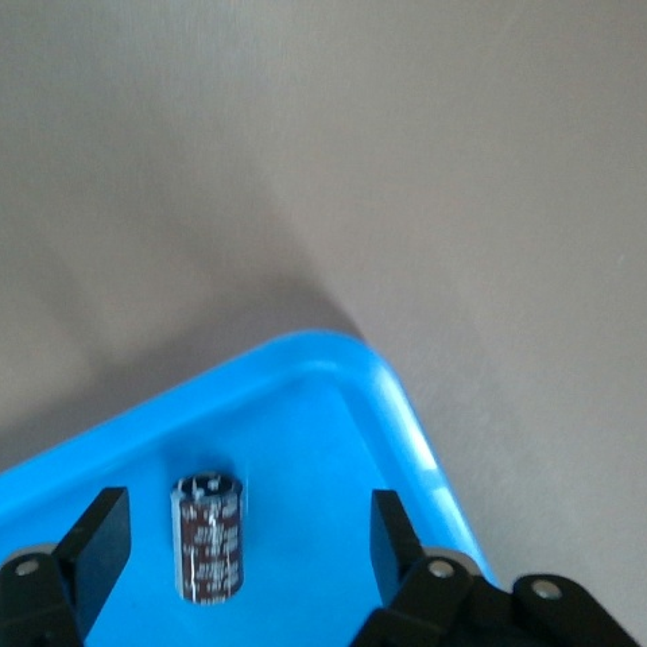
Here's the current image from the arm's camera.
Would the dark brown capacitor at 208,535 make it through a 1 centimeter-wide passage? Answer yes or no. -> no
